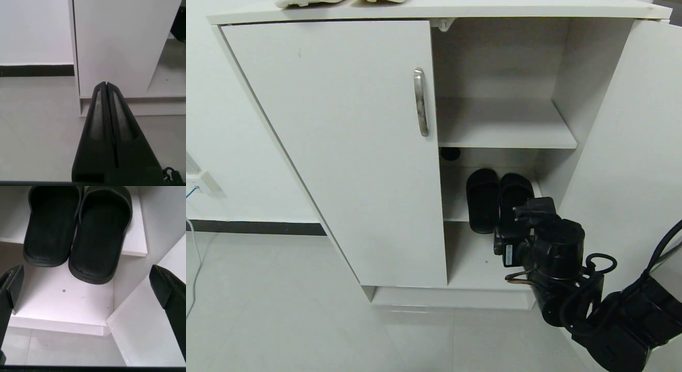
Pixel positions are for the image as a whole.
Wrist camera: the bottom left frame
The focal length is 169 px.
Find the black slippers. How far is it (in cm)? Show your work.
Location: (51, 228)
Opposite edges: (28, 227), (123, 236)
Span in the image = √((123 − 28)² + (236 − 227)²) = 95 px
Physical span ≈ 14.4 cm
Depth = focal length × physical span / span in the image = 169 × 14.4 / 95 = 25.6 cm
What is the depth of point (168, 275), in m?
0.106
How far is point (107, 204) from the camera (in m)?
0.261
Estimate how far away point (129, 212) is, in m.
0.260
